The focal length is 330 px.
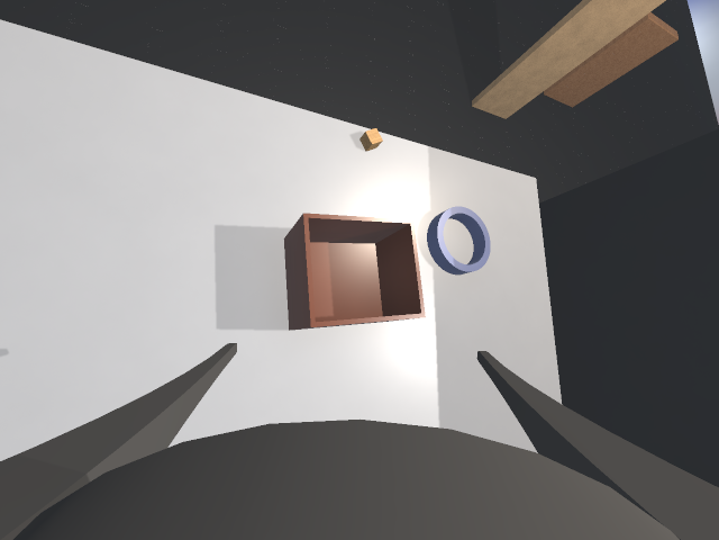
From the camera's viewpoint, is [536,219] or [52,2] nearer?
[536,219]

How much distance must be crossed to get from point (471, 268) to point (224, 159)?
0.346 meters

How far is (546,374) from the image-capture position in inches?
20.47

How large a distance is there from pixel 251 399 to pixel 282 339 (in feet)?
0.221

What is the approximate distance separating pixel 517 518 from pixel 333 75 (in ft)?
5.812

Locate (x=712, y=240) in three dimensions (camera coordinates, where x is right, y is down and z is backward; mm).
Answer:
(506, -43, -475)

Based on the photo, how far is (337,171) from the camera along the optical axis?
0.434 meters

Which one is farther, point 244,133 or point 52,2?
point 52,2

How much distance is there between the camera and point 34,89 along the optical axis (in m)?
0.314

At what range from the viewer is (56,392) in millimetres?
279

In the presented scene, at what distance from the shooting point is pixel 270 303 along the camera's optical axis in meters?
0.366

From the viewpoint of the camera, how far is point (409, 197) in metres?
0.475

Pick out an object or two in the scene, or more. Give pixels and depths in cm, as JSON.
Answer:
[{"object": "bin", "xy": [352, 271], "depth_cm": 41.1}, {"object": "cube", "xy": [371, 140], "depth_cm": 44.2}]

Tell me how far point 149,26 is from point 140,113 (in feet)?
4.185

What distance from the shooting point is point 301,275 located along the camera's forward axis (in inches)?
12.49

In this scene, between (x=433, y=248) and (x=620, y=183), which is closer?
(x=433, y=248)

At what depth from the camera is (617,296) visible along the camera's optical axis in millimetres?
580

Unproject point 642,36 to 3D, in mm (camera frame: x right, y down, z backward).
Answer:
(1526, -1259, -1790)
